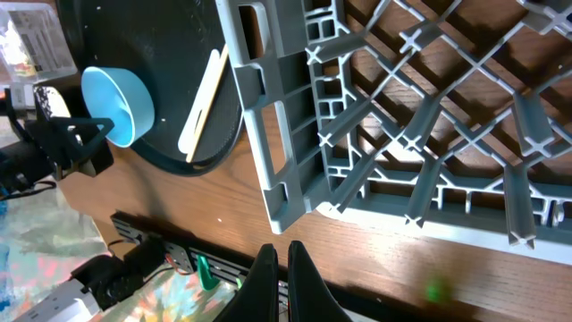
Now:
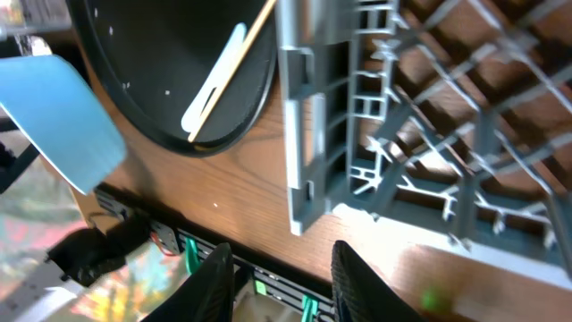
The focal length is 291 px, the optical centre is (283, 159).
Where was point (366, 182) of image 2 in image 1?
[343, 178]
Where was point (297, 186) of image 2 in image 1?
[267, 187]
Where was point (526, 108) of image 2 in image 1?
[470, 91]
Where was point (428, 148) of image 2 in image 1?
[390, 139]
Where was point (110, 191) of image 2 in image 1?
[125, 219]
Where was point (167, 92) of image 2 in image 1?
[163, 120]
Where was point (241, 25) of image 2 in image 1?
[215, 51]
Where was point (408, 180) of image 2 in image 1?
[381, 172]
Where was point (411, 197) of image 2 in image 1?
[389, 188]
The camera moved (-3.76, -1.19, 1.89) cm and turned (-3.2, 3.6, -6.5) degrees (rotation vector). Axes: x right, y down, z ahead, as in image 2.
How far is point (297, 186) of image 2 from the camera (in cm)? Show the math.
Same point in image 1: (267, 187)
Lens distortion: small
Without the rotation = (267, 187) rotated by (3.2, -3.6, 6.5) degrees = (247, 168)
Disparity in x = 247 − 297 = -50 px
Pixels from centre = 247 − 283 = -36 px
Depth = (focal length × move right − pixels from centre × move ahead) ÷ disparity = (291 × (-3.76) − (-36) × 1.89) ÷ (-50) = (-1094.16 − (-68.04)) ÷ (-50) = -1026.12 ÷ (-50) = 20.5 cm
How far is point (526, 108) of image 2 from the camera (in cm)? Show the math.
Same point in image 1: (470, 91)
Lens distortion: small
Without the rotation = (470, 91) rotated by (3.2, -3.6, 6.5) degrees = (454, 97)
Disparity in x = 454 − 526 = -72 px
Pixels from centre = 454 − 283 = 171 px
Depth = (focal length × move right − pixels from centre × move ahead) ÷ disparity = (291 × (-3.76) − 171 × 1.89) ÷ (-72) = (-1094.16 − 323.19) ÷ (-72) = -1417.35 ÷ (-72) = 19.7 cm
